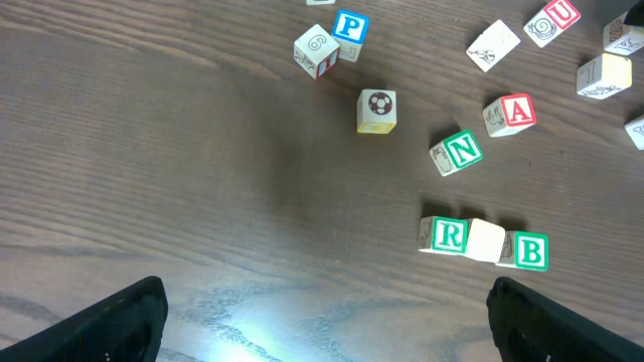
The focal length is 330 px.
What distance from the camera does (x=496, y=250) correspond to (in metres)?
0.269

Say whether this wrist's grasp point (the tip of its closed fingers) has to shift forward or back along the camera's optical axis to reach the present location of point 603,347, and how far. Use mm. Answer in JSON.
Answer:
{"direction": "back", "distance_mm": 37}

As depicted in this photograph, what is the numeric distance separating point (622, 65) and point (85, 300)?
52.7 centimetres

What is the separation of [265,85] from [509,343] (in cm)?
28.2

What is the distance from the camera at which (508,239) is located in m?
0.276

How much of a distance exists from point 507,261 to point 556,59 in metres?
0.229

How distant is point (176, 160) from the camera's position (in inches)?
11.43

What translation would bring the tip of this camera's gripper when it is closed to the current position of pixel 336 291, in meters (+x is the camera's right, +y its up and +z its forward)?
(0.012, -0.061, 0.186)

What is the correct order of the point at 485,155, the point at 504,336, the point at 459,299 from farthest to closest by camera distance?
the point at 485,155 > the point at 459,299 > the point at 504,336

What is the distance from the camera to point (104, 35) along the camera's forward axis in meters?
0.307

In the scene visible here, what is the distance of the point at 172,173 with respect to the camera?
288 mm

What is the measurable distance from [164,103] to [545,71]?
384 millimetres

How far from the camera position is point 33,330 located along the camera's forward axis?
25.6 cm

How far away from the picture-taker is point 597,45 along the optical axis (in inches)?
13.82

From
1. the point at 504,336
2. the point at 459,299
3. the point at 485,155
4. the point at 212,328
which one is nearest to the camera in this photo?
the point at 504,336

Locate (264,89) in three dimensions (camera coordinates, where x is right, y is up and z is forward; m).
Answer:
(-0.057, 0.087, 0.309)

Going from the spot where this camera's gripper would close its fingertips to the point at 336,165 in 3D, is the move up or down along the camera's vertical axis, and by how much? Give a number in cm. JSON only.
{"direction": "up", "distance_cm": 4.8}

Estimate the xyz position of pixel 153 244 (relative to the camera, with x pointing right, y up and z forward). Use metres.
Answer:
(-0.145, -0.054, 0.276)

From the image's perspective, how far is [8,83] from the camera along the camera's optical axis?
0.291 meters

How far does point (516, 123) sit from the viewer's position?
29.2cm

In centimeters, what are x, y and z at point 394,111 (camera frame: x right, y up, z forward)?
(6.1, 6.1, 28.3)

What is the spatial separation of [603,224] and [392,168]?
0.214 m

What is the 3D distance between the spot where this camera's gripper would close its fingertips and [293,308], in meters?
0.196

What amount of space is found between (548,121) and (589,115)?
0.046 meters

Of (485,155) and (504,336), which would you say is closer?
(504,336)

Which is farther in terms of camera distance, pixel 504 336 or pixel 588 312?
pixel 588 312

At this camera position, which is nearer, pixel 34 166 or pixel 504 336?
pixel 504 336
